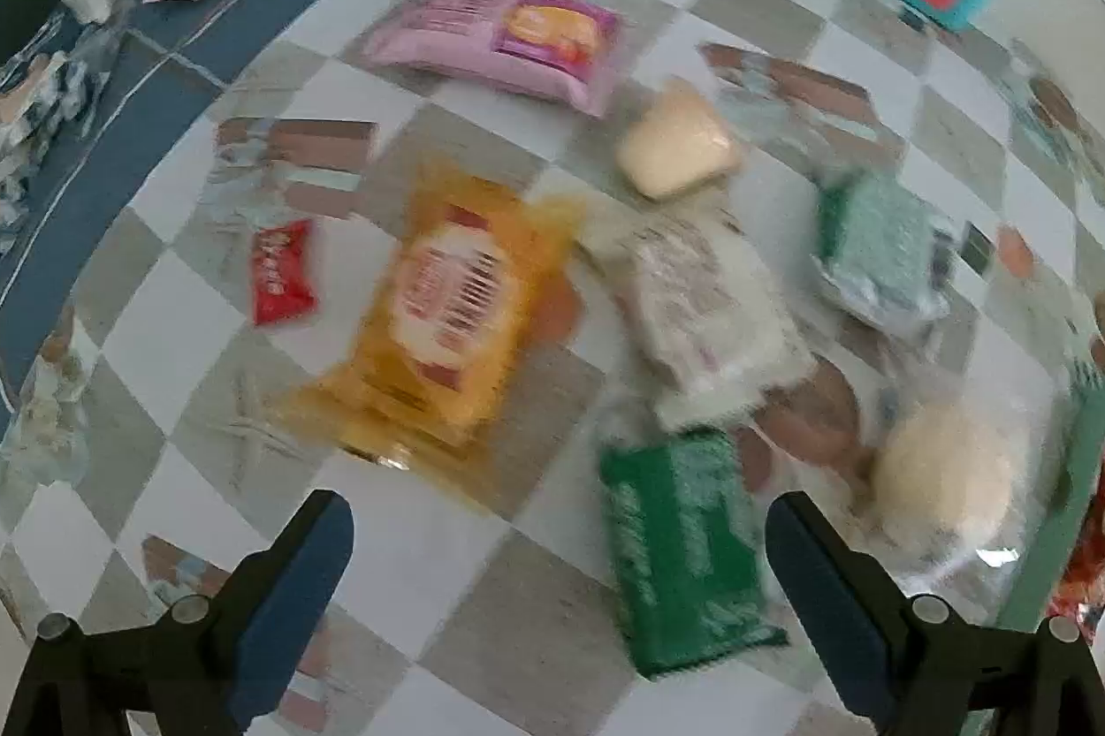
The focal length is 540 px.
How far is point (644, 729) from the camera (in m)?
0.153
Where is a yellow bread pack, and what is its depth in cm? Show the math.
Pixel: (442, 332)
Opposite edges: (396, 426), (504, 187)
Size in pixels = √((504 - 396)² + (426 - 187)²) = 262 px
Physical size ≈ 7.9 cm
Depth = focal length × physical size / size in pixels = 540 × 7.9 / 262 = 16.3 cm
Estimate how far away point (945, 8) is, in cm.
23.1
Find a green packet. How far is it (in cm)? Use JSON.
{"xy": [678, 512], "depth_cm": 15.0}
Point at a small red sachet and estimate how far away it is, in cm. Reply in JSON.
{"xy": [285, 292], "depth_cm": 18.5}
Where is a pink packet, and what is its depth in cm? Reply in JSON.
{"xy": [521, 41], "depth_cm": 18.8}
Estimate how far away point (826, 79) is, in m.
0.224
